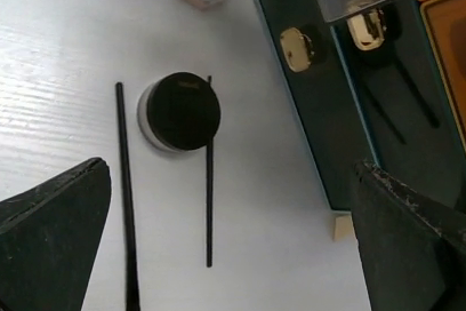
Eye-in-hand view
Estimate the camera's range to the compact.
0.346 metres

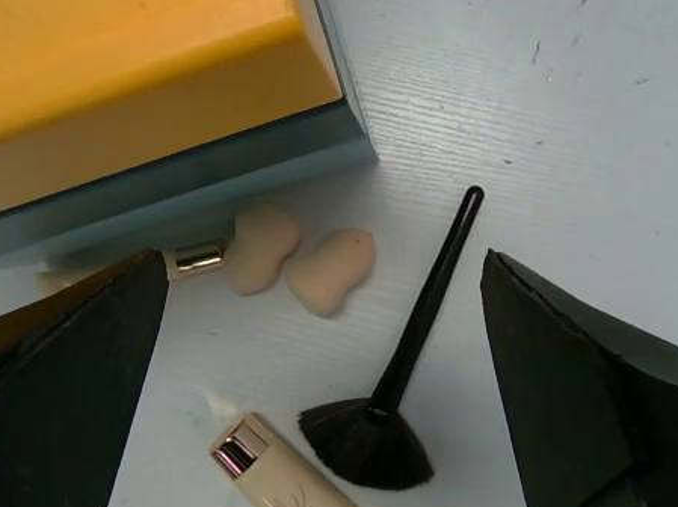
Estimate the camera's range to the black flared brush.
0.346 metres

